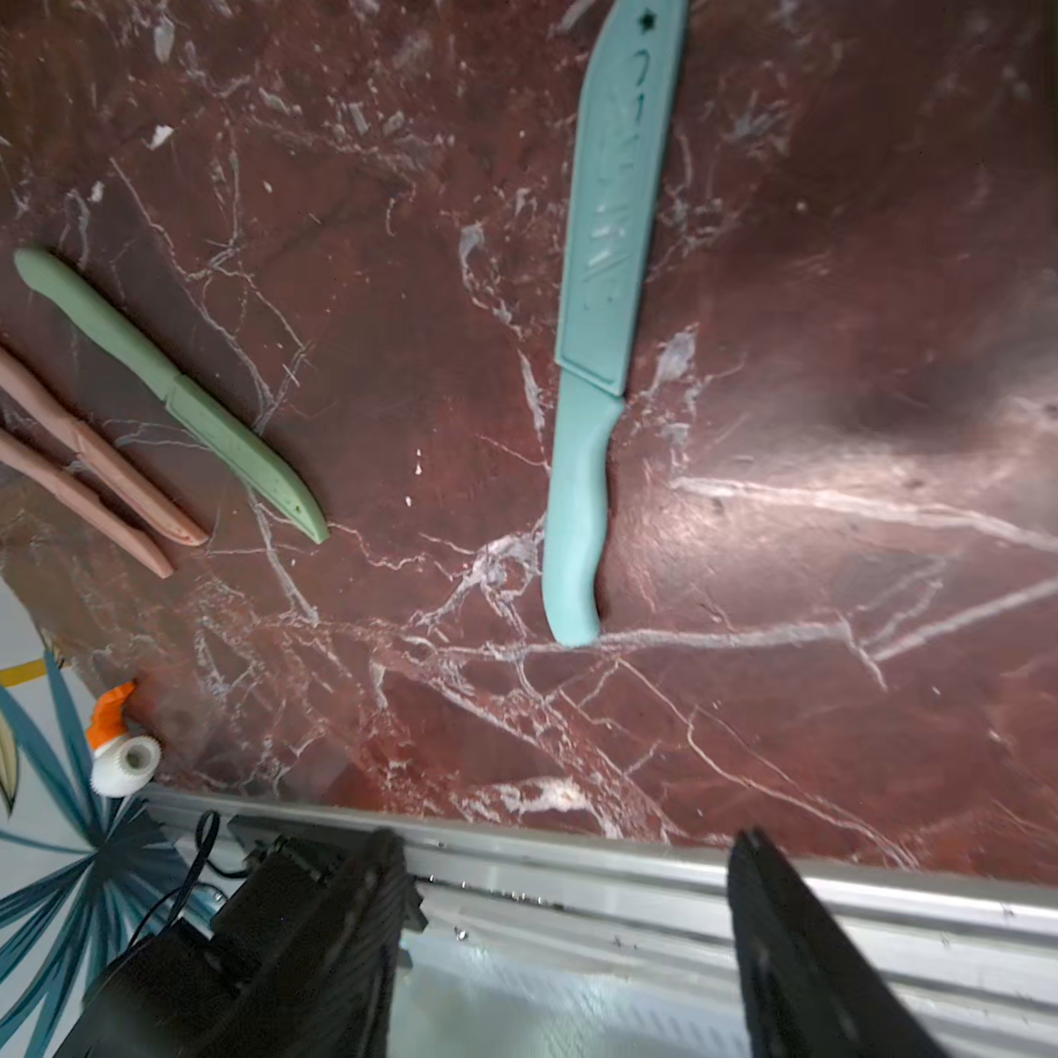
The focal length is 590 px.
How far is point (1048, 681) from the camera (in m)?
0.144
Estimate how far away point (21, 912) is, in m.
0.530
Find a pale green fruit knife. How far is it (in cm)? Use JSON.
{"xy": [638, 49], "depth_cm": 12.1}
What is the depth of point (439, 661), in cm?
25.9
